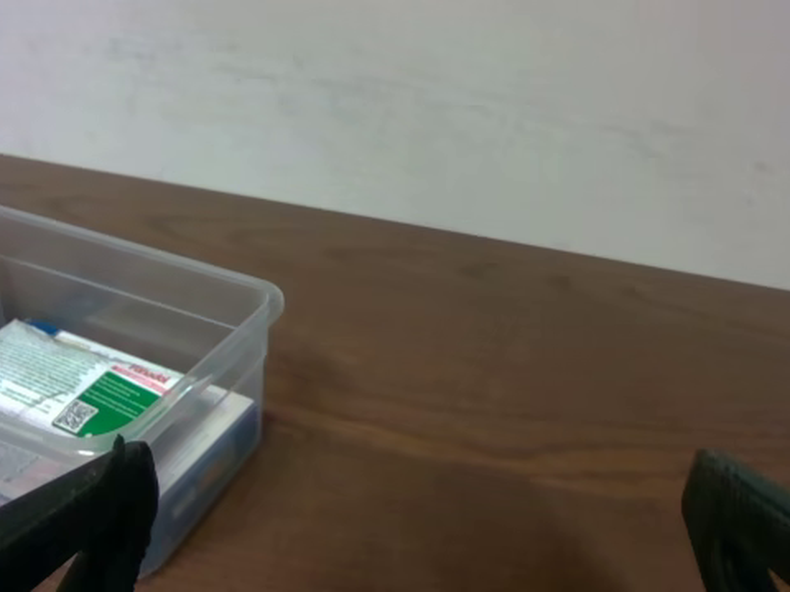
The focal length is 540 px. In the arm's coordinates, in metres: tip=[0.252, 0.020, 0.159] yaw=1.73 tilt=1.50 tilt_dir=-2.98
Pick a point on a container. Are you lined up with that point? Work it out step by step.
Container: pixel (178, 311)
Spot straight below the gripper: below the picture
Gap right in the picture ≈ -0.137 m
Gap up in the picture ≈ 0.201 m
Picture right, in the arm's axes = (cos(yaw), sin(yaw)) = (cos(1.73), sin(1.73)) = (-0.159, 0.987)
Picture up, in the arm's axes = (-sin(yaw), cos(yaw)) = (-0.987, -0.159)
Move = gap right * picture right + gap up * picture up = -0.137 * (-0.159, 0.987) + 0.201 * (-0.987, -0.159) = (-0.177, -0.167) m
New position = tip + move = (0.252, 0.020) + (-0.177, -0.167) = (0.075, -0.147) m
Length of the move = sqrt((-0.177)^2 + (-0.167)^2) = 0.243 m
Lined up (within 0.02 m)? 0.243 >= 0.02, so no
